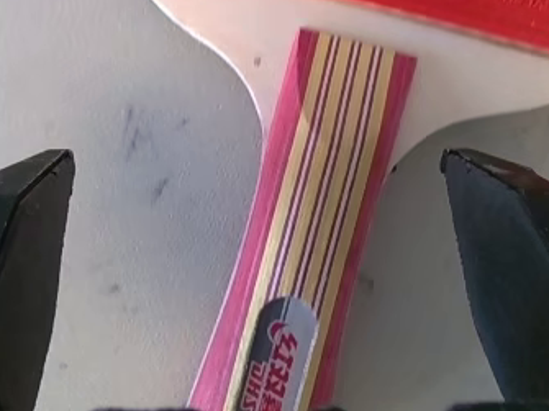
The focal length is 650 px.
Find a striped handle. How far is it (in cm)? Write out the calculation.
Pixel: (269, 365)
Endpoints: (248, 227), (359, 259)
Size in the image = sqrt((359 - 248)**2 + (259 - 227)**2) = 116 px
Real size ~ 2.1 cm
Distance from the camera = focal length * real size / size in the image = 650 * 2.1 / 116 = 11.8 cm
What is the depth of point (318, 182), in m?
0.116
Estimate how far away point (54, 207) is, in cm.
10.9
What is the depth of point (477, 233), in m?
0.111
